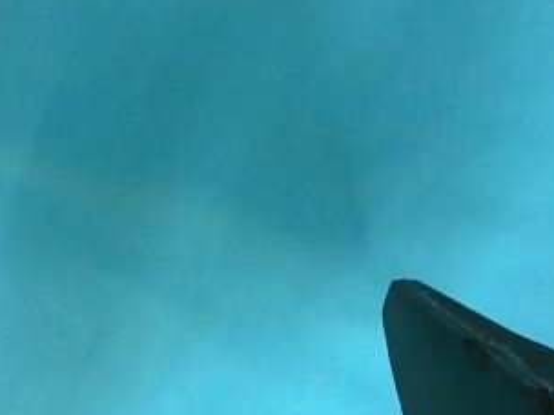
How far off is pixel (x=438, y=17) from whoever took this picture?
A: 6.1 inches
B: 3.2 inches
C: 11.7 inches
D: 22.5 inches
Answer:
A
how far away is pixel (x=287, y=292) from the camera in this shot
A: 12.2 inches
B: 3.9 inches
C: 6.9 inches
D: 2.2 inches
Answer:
C
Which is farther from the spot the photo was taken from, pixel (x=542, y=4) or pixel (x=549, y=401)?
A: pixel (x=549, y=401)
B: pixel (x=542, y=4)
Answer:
B
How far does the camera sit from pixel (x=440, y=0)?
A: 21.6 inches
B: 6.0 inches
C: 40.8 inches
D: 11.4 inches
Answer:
B
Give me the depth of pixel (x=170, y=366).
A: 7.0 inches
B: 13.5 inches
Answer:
A
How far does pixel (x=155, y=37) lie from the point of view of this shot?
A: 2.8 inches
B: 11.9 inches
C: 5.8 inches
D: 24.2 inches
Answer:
C
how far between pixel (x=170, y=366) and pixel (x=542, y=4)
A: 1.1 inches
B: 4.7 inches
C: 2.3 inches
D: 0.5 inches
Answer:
B
